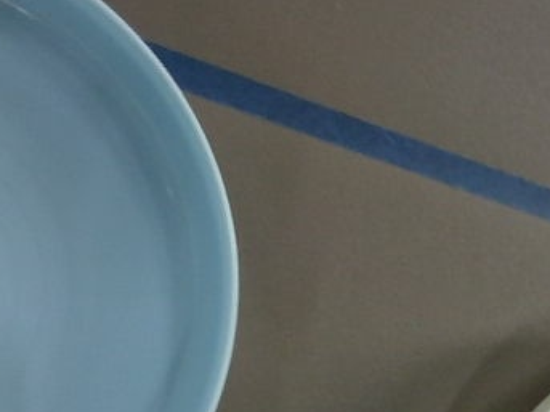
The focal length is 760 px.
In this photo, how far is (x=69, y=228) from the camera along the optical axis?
0.197 meters

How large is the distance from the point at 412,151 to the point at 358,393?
0.242ft

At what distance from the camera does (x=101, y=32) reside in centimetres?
19.0

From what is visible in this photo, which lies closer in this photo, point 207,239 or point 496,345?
point 207,239

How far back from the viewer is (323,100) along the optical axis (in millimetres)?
220

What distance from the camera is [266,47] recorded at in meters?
0.217

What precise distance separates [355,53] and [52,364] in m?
0.120

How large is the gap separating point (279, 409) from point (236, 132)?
0.262ft

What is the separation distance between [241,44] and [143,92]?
36 mm

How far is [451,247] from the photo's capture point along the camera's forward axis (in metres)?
0.226

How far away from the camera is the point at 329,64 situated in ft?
0.723

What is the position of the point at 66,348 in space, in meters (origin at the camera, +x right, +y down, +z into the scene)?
(-0.054, 0.037, 0.196)

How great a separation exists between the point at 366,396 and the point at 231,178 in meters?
0.075

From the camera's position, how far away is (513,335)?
229mm

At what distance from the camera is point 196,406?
0.630ft

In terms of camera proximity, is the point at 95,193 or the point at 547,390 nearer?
the point at 95,193

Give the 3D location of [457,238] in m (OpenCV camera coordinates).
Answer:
(0.055, 0.010, 0.227)

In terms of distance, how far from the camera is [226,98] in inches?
8.44

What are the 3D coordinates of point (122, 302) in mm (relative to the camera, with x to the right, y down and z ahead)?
(-40, 25, 199)

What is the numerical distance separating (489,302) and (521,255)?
0.059ft
